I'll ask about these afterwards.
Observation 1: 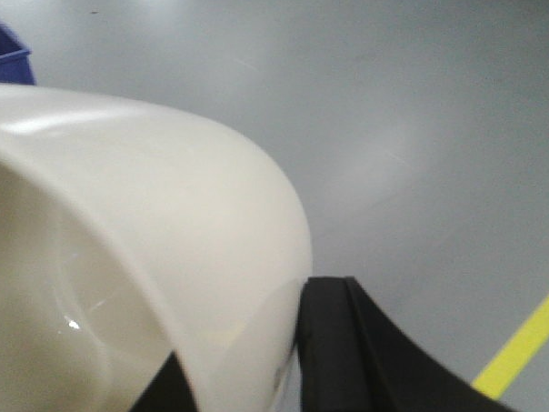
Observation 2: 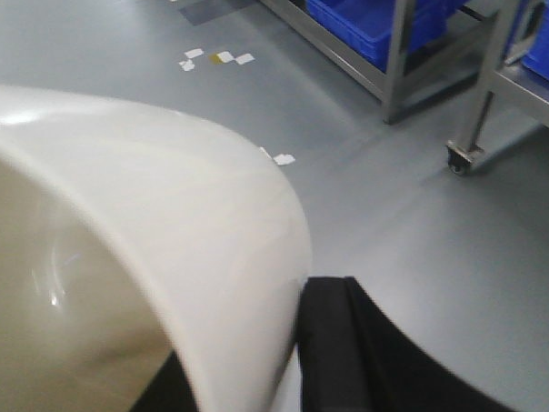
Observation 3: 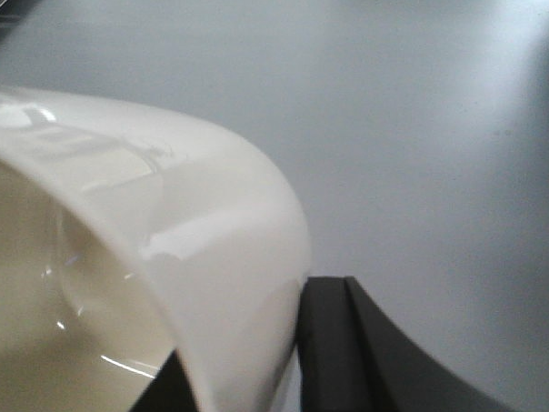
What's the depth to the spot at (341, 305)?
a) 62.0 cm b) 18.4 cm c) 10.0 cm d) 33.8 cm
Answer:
c)
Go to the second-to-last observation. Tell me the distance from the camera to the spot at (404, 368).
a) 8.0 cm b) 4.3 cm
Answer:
a)
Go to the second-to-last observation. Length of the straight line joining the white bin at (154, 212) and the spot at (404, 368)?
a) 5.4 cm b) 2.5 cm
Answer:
a)
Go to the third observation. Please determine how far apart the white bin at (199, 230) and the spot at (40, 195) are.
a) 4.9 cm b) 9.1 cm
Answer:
b)
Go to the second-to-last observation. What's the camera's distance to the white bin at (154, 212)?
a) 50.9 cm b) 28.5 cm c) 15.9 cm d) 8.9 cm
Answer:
d)
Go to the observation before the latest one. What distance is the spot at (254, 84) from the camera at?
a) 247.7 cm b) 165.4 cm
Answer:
b)
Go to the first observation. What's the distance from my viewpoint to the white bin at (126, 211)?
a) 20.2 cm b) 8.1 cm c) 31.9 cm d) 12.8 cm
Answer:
b)
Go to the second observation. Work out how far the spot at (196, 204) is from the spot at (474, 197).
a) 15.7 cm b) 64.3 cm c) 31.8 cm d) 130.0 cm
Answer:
d)
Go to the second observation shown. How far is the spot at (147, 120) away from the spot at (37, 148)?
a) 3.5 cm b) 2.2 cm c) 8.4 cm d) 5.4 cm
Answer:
a)
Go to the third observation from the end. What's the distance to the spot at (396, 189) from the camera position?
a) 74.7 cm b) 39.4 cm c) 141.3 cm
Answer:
c)
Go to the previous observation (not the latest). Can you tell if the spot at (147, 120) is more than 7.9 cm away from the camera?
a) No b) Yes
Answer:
b)
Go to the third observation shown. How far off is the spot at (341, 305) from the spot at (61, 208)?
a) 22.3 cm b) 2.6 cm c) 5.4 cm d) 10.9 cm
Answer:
d)
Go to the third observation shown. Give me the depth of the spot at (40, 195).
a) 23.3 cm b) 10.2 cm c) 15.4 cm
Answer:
c)
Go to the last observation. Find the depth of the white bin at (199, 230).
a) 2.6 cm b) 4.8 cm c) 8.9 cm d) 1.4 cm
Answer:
c)
